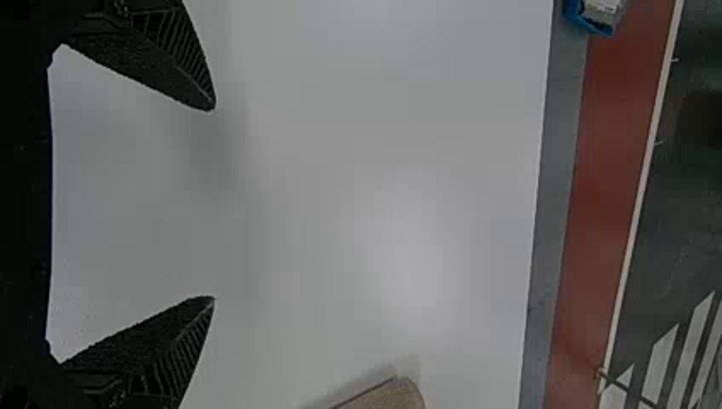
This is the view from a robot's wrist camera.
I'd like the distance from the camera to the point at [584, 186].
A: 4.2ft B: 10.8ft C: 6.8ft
C: 6.8ft
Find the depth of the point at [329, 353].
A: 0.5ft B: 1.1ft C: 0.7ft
B: 1.1ft
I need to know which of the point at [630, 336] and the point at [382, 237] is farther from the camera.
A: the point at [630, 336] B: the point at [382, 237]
A: the point at [630, 336]
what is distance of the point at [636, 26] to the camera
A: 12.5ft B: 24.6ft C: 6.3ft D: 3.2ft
C: 6.3ft
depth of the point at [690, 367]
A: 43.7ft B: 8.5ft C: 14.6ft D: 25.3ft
C: 14.6ft
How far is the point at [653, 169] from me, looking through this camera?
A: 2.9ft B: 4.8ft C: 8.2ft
C: 8.2ft
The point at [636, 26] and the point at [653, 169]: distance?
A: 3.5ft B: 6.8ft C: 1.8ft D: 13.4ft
A: 3.5ft
